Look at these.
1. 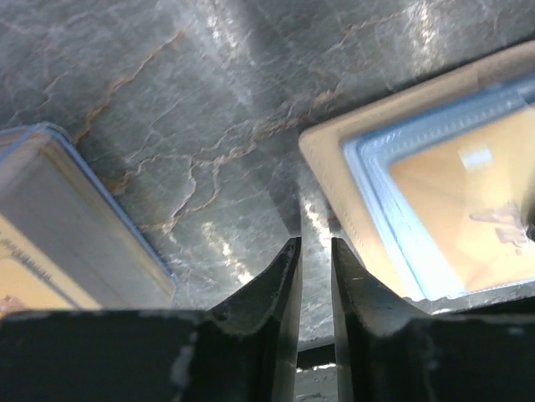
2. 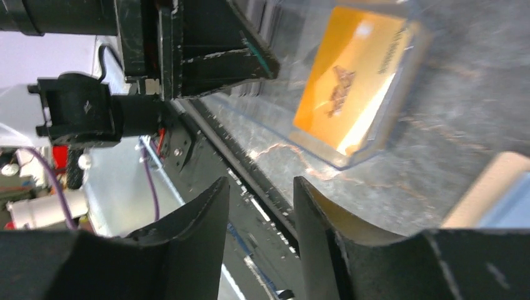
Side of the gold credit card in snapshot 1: right.
